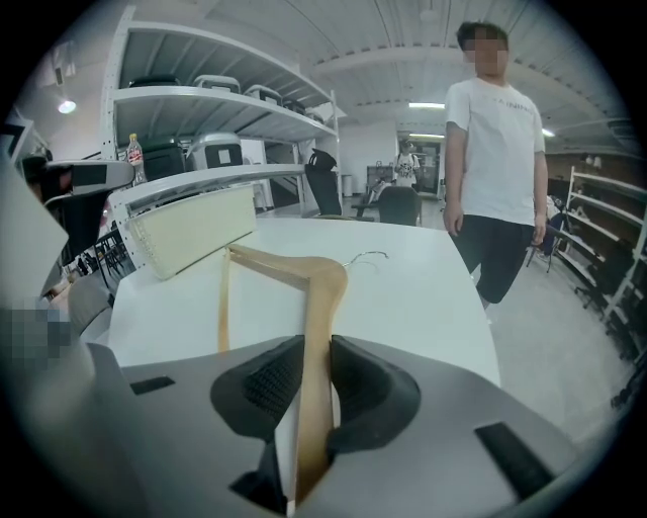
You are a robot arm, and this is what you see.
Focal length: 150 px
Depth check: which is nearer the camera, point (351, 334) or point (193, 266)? point (351, 334)
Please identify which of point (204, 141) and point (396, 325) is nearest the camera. point (396, 325)
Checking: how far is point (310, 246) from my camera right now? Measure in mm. 319
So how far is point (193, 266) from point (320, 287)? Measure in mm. 319
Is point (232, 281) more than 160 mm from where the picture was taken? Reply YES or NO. YES
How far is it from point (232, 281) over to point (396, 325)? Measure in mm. 236
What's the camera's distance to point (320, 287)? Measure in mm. 175
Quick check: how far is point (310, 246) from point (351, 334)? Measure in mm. 216
